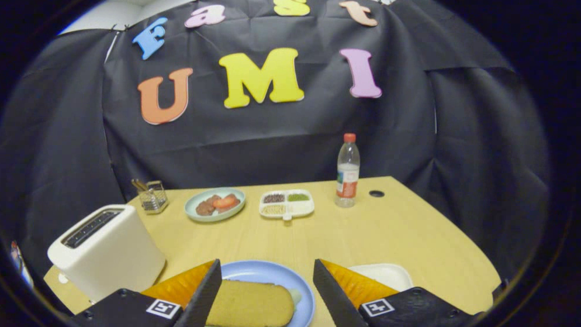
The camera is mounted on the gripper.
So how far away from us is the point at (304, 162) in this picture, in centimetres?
85.6
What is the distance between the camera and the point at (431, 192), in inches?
32.3
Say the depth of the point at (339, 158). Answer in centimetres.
50.8
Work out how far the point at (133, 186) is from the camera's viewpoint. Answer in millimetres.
788
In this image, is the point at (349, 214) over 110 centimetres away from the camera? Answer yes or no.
No.
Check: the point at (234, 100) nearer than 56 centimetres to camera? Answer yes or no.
No.
